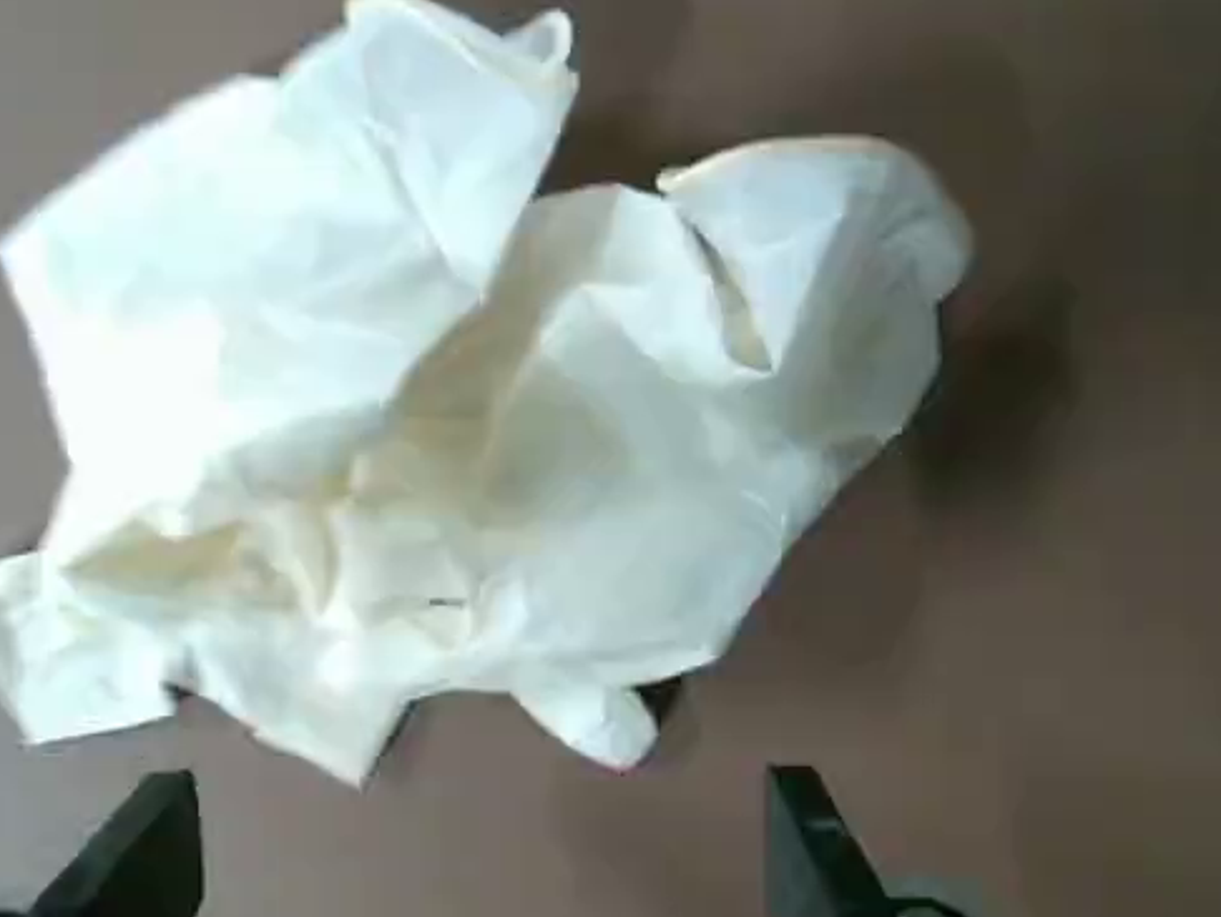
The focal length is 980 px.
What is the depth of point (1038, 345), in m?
0.196
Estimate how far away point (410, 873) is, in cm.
20.1
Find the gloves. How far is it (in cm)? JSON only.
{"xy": [466, 461], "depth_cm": 17.7}
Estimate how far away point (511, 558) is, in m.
0.175
